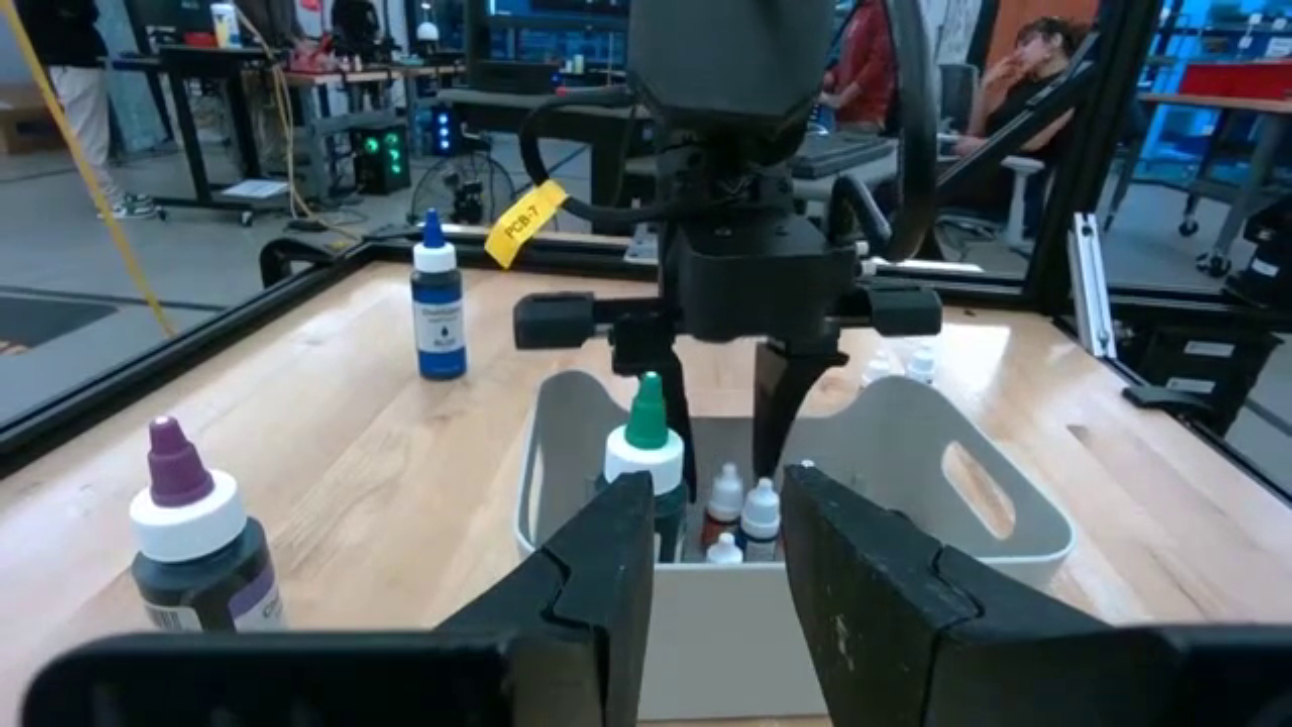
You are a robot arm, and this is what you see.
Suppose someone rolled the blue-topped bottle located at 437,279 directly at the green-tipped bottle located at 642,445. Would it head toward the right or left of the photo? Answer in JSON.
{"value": "right"}

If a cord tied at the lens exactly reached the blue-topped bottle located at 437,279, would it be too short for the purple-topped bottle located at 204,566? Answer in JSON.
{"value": "no"}

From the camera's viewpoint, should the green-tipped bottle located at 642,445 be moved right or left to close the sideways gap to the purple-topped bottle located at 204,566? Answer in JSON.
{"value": "left"}

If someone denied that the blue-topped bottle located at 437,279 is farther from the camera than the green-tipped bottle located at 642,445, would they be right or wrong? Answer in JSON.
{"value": "wrong"}

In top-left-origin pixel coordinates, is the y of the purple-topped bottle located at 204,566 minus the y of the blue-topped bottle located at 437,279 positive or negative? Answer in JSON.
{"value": "positive"}

